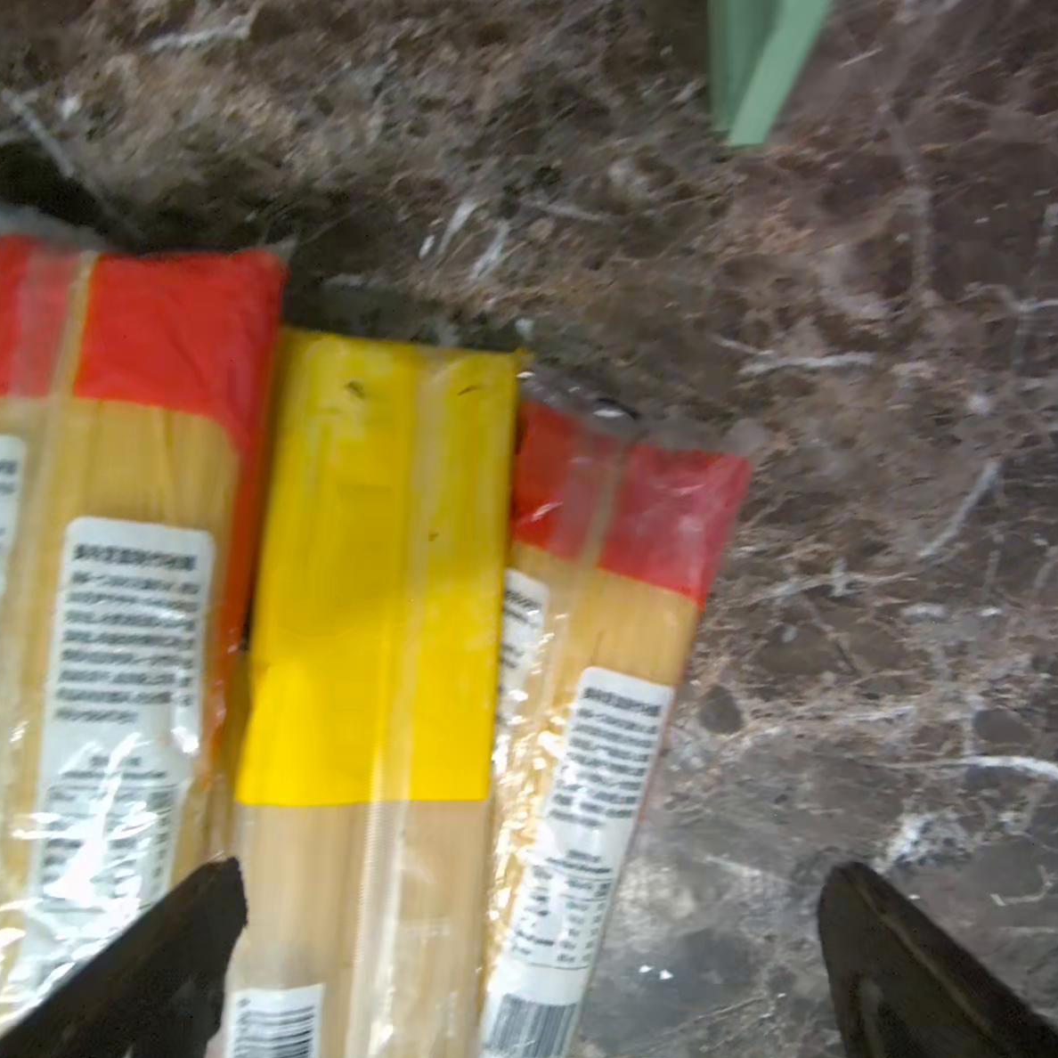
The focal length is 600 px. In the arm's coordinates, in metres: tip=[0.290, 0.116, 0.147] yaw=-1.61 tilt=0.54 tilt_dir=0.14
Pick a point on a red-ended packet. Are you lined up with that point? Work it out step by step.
Red-ended packet: at (621, 506)
Going straight down, the gripper lands at: (554, 738)
Error right in the image ≈ 0.022 m
Error up in the image ≈ 0.071 m
Image right, in the arm's axes = (cos(yaw), sin(yaw)) = (cos(-1.61), sin(-1.61)) = (-0.039, -0.999)
Image up, in the arm's axes = (-sin(yaw), cos(yaw)) = (0.999, -0.039)
Move = error right × image right + error up × image up = 0.022 × (-0.039, -0.999) + 0.071 × (0.999, -0.039) = (0.070, -0.025) m
New position = tip + move = (0.290, 0.116) + (0.070, -0.025) = (0.360, 0.091) m
Distance to move = √(0.070² + (-0.025)²) = 0.074 m
Lined up (within 0.02 m)? 0.074 ≥ 0.02, so no
